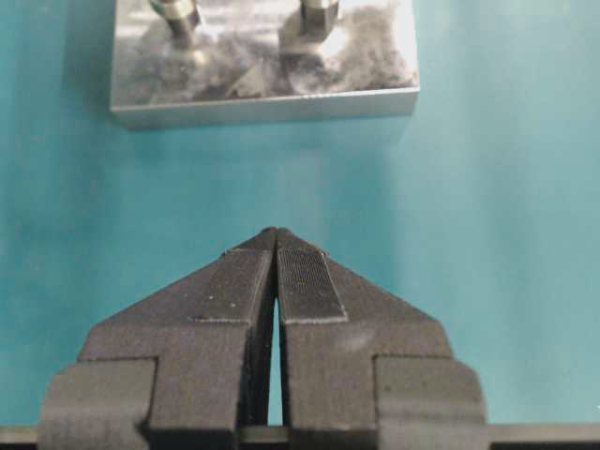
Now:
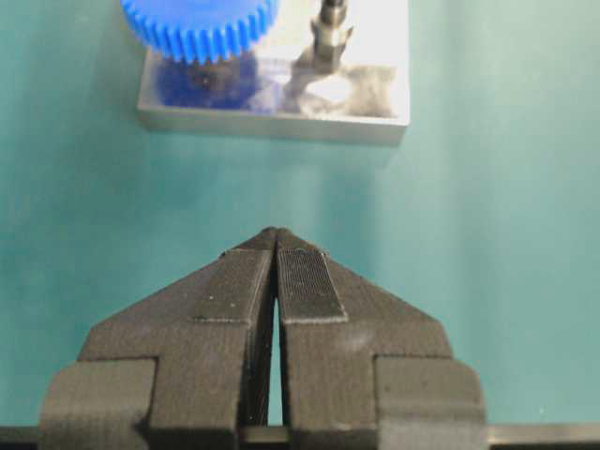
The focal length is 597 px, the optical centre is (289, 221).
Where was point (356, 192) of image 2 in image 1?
[368, 175]
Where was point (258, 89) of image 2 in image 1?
[243, 70]
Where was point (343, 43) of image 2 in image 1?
[335, 4]
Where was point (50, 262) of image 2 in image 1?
[41, 295]
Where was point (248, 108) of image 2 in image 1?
[234, 95]
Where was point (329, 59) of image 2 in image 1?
[321, 24]
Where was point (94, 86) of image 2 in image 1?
[61, 87]
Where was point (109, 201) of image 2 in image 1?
[95, 218]
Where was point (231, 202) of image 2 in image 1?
[229, 204]
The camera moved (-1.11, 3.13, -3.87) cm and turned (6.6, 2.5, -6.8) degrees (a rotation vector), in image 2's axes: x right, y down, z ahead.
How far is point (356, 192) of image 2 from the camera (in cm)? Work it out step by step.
Same point in image 1: (368, 175)
Lens distortion: small
Corrected for the turn = (368, 175) rotated by (-6.6, -2.5, 6.8) degrees = (342, 252)
Shift in y = 252 − 192 = 60 px
Pixels from centre = 252 − 221 = 31 px
Depth = (focal length × move down − pixels from centre × move ahead) ÷ shift = (597 × 3.13 − 31 × (-3.87)) ÷ 60 = (1868.61 − (-119.97)) ÷ 60 = 1988.58 ÷ 60 = 33.1 cm
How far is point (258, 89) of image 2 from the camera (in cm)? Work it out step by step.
Same point in image 1: (243, 70)
Lens distortion: small
Corrected for the turn = (243, 70) rotated by (-6.6, -2.5, 6.8) degrees = (232, 135)
Shift in y = 135 − 89 = 46 px
Pixels from centre = 135 − 221 = -86 px
Depth = (focal length × move down − pixels from centre × move ahead) ÷ shift = (597 × 3.13 − (-86) × (-3.87)) ÷ 46 = (1868.61 − 332.82) ÷ 46 = 1535.79 ÷ 46 = 33.4 cm
